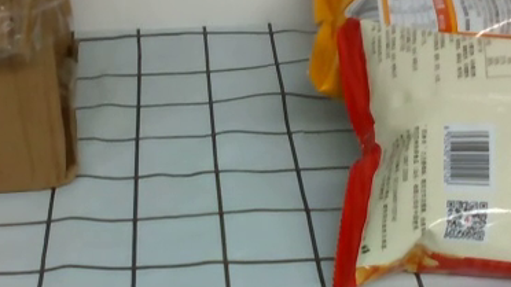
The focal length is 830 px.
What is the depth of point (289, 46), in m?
0.605
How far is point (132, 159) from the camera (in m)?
0.510
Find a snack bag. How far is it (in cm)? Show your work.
Position in the image: (496, 168)
Endpoints: (487, 39), (487, 273)
Apparent size = 273 − 39 = 234 px
Actual size ≈ 11.9 cm
Depth = focal length × actual size / apparent size = 830 × 11.9 / 234 = 42.2 cm
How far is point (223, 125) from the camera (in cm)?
53.6
